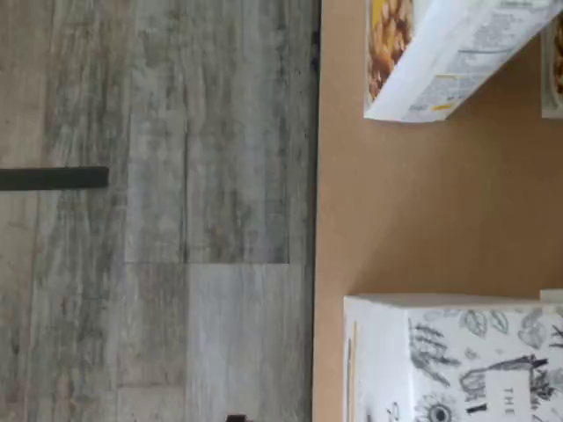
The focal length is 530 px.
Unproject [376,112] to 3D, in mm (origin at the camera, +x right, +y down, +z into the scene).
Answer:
(60, -73, 361)

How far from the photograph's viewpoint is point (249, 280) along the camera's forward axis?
0.44 meters

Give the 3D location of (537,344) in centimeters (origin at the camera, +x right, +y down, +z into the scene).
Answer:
(8.4, 4.2, 18.0)

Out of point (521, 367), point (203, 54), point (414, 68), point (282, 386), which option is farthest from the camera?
point (203, 54)

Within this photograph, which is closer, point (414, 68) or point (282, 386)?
point (414, 68)

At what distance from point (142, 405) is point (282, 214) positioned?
0.19 metres

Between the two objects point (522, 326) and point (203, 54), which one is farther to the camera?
point (203, 54)

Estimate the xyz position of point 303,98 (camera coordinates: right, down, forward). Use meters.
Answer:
(0.012, -0.105, 0.456)

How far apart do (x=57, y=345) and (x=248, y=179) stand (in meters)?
0.20

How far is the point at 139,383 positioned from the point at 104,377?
0.092ft

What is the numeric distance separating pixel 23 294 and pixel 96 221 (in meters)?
0.08

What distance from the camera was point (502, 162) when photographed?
1.235 feet

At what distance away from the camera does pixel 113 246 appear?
43.5cm

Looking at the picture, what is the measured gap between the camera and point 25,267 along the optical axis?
0.43 m

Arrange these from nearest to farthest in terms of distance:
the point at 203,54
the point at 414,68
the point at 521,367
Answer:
the point at 521,367 < the point at 414,68 < the point at 203,54

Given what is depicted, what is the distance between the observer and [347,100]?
1.248ft

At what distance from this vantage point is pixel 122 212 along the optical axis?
1.438ft

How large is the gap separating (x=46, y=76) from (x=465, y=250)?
0.37 metres

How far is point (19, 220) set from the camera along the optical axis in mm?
436

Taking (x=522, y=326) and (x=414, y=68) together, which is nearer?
(x=522, y=326)

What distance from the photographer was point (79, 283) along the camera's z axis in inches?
16.94

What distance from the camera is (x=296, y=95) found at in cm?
45.6

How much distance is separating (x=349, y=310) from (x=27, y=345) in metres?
0.27
